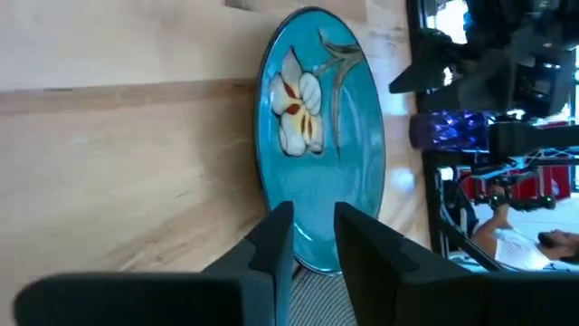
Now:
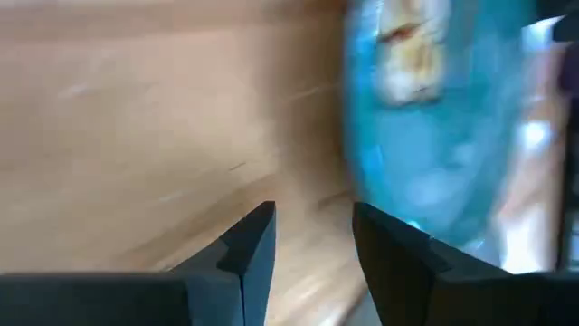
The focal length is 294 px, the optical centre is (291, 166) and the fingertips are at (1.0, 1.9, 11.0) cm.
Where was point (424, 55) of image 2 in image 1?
[306, 123]
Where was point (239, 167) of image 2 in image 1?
[183, 195]
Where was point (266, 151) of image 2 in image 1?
[201, 185]
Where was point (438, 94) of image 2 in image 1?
[320, 148]
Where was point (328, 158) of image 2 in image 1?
[249, 188]
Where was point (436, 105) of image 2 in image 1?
[321, 156]
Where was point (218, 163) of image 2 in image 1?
[168, 192]
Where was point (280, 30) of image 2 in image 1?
[213, 104]
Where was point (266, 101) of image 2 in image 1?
[201, 152]
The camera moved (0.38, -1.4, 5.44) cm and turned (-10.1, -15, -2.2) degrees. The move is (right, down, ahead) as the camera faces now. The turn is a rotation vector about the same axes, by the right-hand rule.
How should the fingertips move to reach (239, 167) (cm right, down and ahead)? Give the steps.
Match in image 1: (183, 195)
Lens distortion: small
With the camera's turn undone = (183, 195) rotated by (10.1, 15, 2.2) degrees = (265, 140)
Shift in y = 140 − 167 = -27 px
Pixels from centre = 140 − 166 = -26 px
Depth = (focal length × move down − pixels from centre × move ahead) ÷ shift = (294 × (-1.4) − (-26) × 5.44) ÷ (-27) = (-411.6 − (-141.44)) ÷ (-27) = -270.16 ÷ (-27) = 10.0 cm
Right of the camera = (x − centre x) × depth ÷ focal length = (239 − 291) × 10.0 ÷ 294 = -1.8 cm
Down from the camera = (y − centre y) × depth ÷ focal length = (167 − 166) × 10.0 ÷ 294 = 0.0 cm
Offset = (right, down, depth) − fingertips = (-1.8, 0.0, 10.0) − (1.0, 1.9, 11.0) = (-2.8, -1.9, -1.0) cm
If I closed now, would that point be between the fingertips? no
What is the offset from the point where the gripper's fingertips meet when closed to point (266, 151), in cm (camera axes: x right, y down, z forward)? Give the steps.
Match in image 1: (201, 185)
Lens distortion: small
With the camera's turn undone = (201, 185) rotated by (10.1, 15, 2.2) degrees = (281, 131)
Shift in y = 131 − 151 = -20 px
Pixels from centre = 131 − 166 = -35 px
Depth = (focal length × move down − pixels from centre × move ahead) ÷ shift = (294 × (-1.4) − (-35) × 5.44) ÷ (-20) = (-411.6 − (-190.4)) ÷ (-20) = -221.2 ÷ (-20) = 11.1 cm
Right of the camera = (x − centre x) × depth ÷ focal length = (266 − 291) × 11.1 ÷ 294 = -0.9 cm
Down from the camera = (y − centre y) × depth ÷ focal length = (151 − 166) × 11.1 ÷ 294 = -0.6 cm
Offset = (right, down, depth) − fingertips = (-0.9, -0.6, 11.1) − (1.0, 1.9, 11.0) = (-1.9, -2.5, 0.1) cm
If I closed now, would that point be between the fingertips? no
